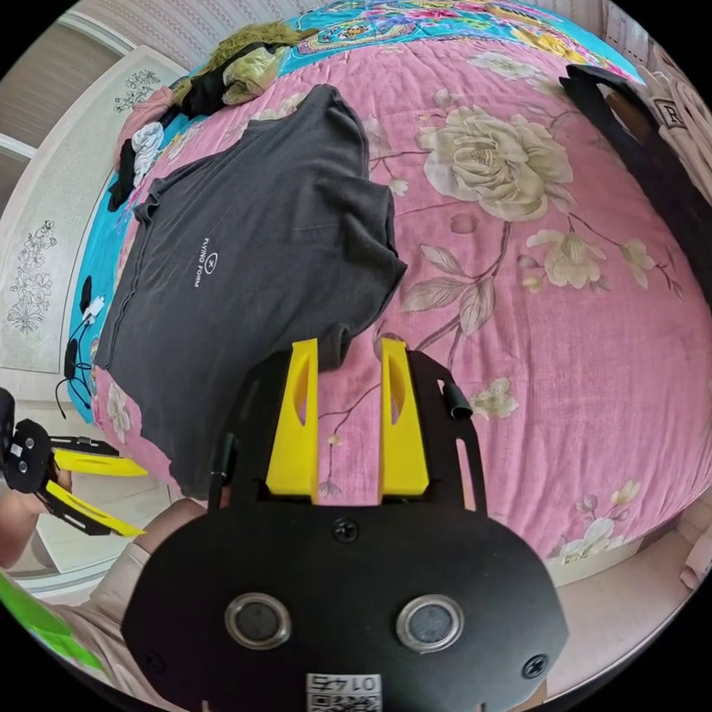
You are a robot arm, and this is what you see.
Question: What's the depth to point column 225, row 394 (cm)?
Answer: Somewhere near 21.1 cm.

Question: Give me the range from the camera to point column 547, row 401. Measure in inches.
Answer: I'd say 5.3 in.

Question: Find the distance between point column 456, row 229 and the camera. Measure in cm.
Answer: Estimated at 16.4 cm.

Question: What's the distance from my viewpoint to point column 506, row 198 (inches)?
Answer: Roughly 5.9 in from the viewpoint.

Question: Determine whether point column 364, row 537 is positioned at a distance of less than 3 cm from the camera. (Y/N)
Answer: N

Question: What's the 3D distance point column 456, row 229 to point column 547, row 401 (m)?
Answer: It comes to 0.146 m.

